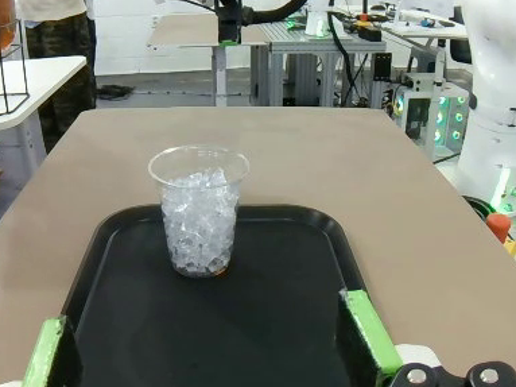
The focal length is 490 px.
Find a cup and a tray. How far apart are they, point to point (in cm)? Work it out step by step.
Cup: at (196, 223), depth ≈ 42.5 cm
Tray: at (214, 375), depth ≈ 34.9 cm
Offset across the image ≈ 11.0 cm
Depth offset = 42.5 − 34.9 = 7.6 cm
Distance = √(offset across the image² + depth offset²) = √(11.0² + 7.6²) = 13.4 cm
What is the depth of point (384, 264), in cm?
46.8
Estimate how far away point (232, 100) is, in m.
3.381
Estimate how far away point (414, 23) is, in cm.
235.9
